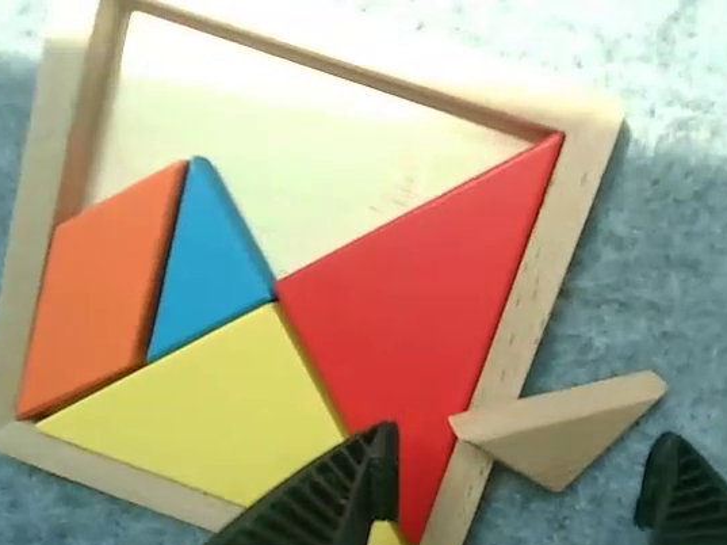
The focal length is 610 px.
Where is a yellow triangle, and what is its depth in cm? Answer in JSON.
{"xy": [228, 414], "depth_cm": 14.1}
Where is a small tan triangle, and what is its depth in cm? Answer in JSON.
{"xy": [547, 434], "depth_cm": 13.0}
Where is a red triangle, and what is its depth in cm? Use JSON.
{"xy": [394, 315], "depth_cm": 13.4}
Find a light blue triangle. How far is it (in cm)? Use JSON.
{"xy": [219, 278], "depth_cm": 13.7}
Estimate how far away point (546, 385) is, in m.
0.140
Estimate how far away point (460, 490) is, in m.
0.139
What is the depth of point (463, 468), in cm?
13.8
